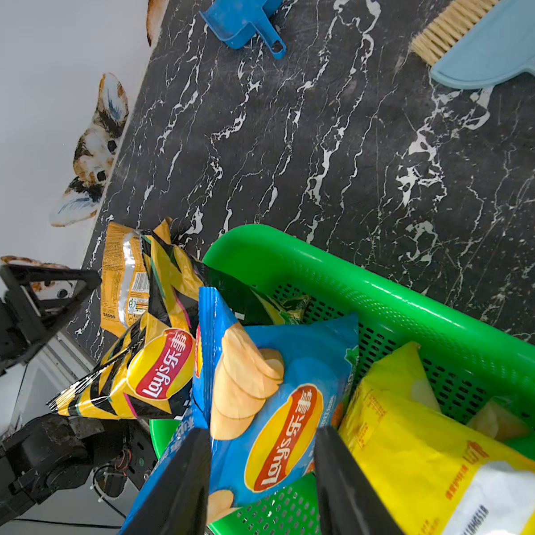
Prompt: in my own camera frame should I move up or down so I'm pointing straight at the yellow chips bag seen at (452, 483)
Response: down

